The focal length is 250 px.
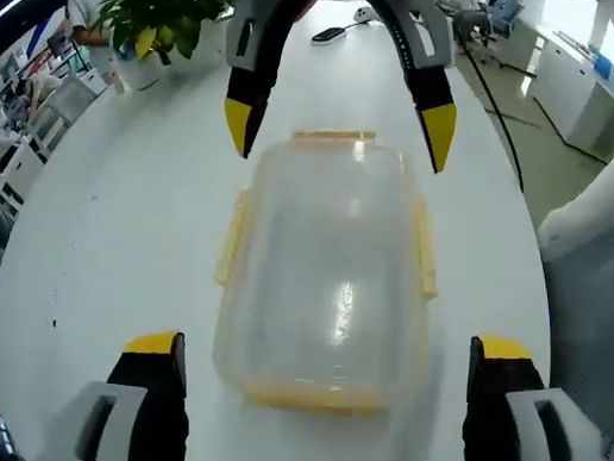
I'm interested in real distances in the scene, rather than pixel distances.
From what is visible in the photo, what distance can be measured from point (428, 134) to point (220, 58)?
0.517 m

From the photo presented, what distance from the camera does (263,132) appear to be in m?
0.304

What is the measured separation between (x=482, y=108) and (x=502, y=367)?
38.8 cm

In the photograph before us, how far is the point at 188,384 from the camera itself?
0.550ft

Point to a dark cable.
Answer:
(501, 120)

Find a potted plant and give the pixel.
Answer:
[167,4]

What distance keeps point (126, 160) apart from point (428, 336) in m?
0.477

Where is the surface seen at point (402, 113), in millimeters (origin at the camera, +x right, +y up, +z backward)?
(126, 156, -294)

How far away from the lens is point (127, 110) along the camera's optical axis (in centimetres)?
45.3

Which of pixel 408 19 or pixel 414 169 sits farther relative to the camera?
pixel 414 169

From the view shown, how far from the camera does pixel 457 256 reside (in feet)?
0.630

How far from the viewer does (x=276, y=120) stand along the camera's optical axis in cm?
31.3

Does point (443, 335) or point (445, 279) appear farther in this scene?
point (445, 279)

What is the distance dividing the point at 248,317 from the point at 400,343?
0.392 feet

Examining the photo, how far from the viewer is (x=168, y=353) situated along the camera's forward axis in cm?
7.8

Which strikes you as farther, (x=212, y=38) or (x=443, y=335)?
(x=212, y=38)

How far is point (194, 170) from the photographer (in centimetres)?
28.6

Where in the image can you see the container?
(324, 272)

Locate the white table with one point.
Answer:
(107, 224)

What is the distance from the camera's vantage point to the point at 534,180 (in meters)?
1.044

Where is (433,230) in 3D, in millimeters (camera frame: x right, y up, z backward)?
(115, -1, -208)
